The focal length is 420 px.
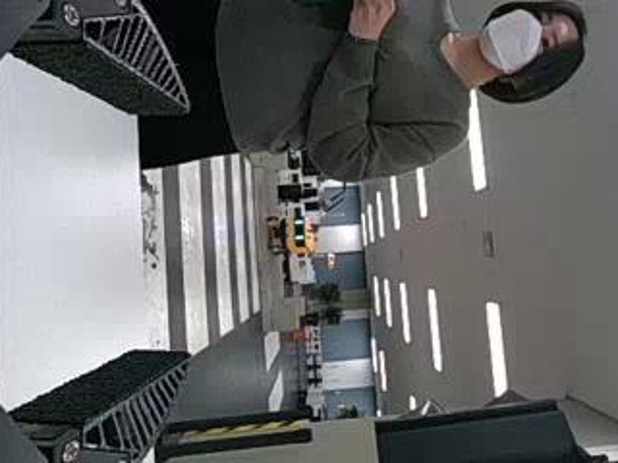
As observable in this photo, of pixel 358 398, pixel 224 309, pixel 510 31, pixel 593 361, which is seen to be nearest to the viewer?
pixel 510 31

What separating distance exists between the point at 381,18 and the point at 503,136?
131.86 inches

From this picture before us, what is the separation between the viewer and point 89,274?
0.518 metres

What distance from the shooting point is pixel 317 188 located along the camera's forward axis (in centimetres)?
902.0

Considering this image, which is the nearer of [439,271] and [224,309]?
[224,309]

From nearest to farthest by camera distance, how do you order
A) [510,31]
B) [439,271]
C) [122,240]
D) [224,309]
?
[122,240], [510,31], [224,309], [439,271]

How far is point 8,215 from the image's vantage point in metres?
0.401

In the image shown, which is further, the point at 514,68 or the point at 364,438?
the point at 364,438

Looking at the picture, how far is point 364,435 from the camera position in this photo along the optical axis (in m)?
2.626

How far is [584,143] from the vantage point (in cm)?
249.4

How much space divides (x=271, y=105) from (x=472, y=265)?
4298mm

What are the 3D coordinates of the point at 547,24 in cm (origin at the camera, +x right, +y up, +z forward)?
(50.3, 43.9, 83.7)

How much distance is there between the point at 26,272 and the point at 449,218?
539.4 centimetres

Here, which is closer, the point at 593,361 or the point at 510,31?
the point at 510,31

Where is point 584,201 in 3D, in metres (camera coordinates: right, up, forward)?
(1.763, 0.192, 2.532)

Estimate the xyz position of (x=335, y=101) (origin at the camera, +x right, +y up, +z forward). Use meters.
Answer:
(0.051, 0.249, 0.799)

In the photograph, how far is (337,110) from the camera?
0.807 m

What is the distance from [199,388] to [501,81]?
3078 mm

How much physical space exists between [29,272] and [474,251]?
4.641 metres

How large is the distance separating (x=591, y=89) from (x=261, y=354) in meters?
5.222

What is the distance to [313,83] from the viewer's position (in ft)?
2.670

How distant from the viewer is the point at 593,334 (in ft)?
8.244

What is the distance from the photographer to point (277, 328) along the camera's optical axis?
6.598 meters
